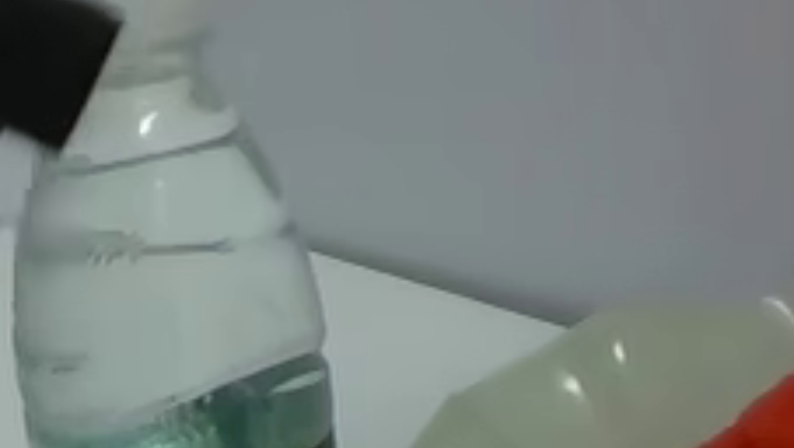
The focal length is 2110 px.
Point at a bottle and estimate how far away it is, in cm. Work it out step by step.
Location: (169, 302)
Edges: (27, 414), (325, 377)
Span in pixels = √((325 − 27)² + (414 − 377)²) = 300 px
Actual span ≈ 5.7 cm
Depth = focal length × actual span ÷ span in pixels = 2110 × 5.7 ÷ 300 = 40.1 cm
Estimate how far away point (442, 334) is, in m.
0.707
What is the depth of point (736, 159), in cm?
61.4
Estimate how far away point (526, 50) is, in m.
0.680
